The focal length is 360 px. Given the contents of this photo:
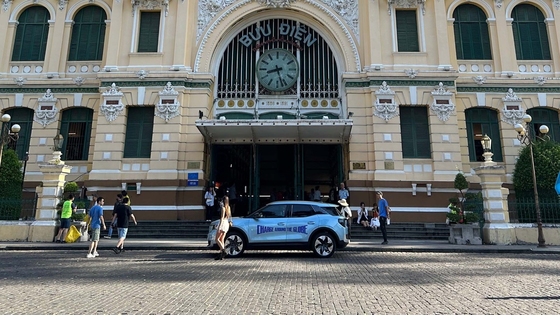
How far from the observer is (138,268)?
9711 mm

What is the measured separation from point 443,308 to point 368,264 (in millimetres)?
4625

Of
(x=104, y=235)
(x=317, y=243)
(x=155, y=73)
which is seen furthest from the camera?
(x=155, y=73)

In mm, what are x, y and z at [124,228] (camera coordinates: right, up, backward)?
(-5454, -2471, -12680)

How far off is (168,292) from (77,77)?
19868 mm

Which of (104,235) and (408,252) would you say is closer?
(408,252)

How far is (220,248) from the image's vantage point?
11.4m

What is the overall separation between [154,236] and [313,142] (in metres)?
9.96

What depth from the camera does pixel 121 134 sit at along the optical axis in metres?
20.6

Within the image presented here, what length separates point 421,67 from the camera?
21.2 metres

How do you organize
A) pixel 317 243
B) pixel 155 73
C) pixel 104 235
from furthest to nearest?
1. pixel 155 73
2. pixel 104 235
3. pixel 317 243

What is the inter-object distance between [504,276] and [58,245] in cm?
1527

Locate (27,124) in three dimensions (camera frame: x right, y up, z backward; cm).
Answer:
(-1550, 204, -2222)

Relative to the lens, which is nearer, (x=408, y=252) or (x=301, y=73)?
(x=408, y=252)

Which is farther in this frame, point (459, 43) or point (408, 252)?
point (459, 43)

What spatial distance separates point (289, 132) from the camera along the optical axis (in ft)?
65.9

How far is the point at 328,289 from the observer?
7180 mm

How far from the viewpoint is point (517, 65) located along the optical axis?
71.7 feet

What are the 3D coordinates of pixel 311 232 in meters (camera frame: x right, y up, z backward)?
(1.02, -2.46, -11.84)

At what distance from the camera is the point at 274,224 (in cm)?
1188

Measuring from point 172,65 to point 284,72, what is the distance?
6.62m

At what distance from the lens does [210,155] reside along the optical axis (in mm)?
21094

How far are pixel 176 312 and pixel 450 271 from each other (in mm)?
7108
